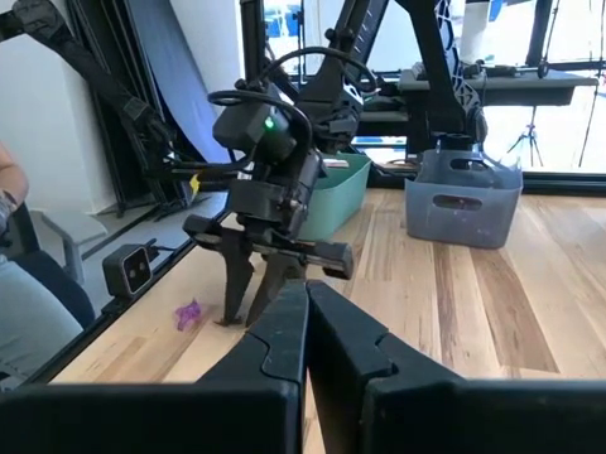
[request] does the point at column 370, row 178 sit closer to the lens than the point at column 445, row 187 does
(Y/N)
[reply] N
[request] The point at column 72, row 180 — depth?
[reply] approximately 281.4 cm
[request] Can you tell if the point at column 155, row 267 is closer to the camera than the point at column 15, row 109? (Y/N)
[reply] Y
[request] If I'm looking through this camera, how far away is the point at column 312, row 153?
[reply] approximately 42.9 cm
